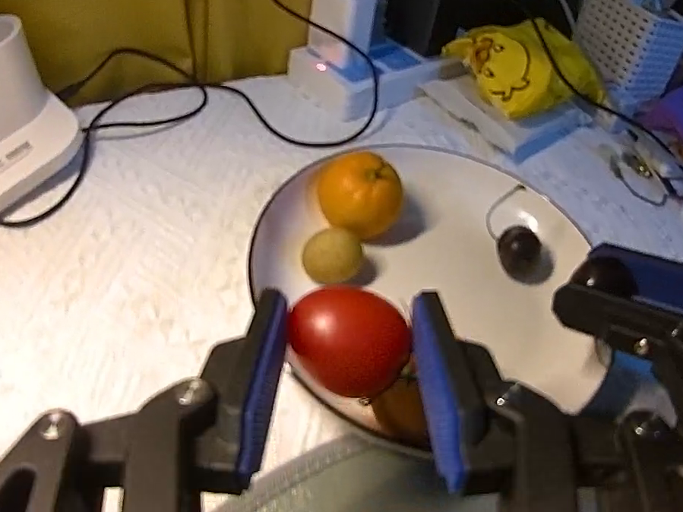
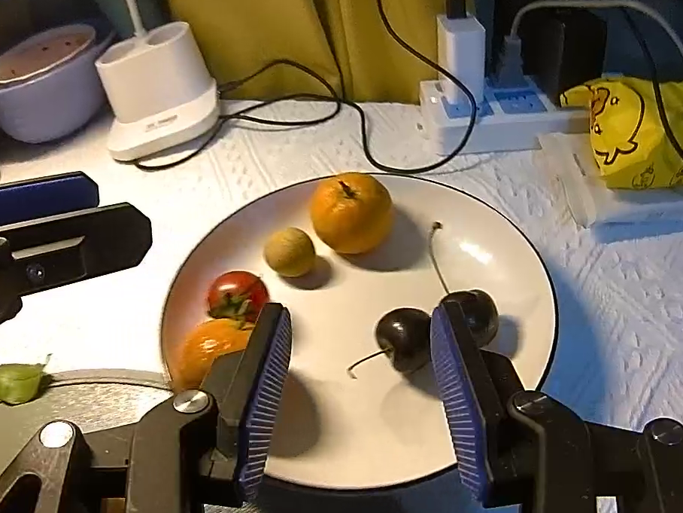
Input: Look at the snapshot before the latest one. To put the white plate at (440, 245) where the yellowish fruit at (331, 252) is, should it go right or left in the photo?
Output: Left.
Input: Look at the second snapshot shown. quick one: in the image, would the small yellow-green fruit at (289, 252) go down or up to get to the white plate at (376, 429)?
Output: Down.
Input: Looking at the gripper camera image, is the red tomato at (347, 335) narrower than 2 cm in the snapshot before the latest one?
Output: No.
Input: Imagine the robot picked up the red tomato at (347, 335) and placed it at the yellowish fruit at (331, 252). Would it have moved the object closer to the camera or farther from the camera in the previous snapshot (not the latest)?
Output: Farther.
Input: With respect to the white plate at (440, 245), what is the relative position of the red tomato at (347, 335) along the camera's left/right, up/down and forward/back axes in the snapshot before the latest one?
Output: Left by 5.0 cm, down by 0.6 cm, back by 13.2 cm.
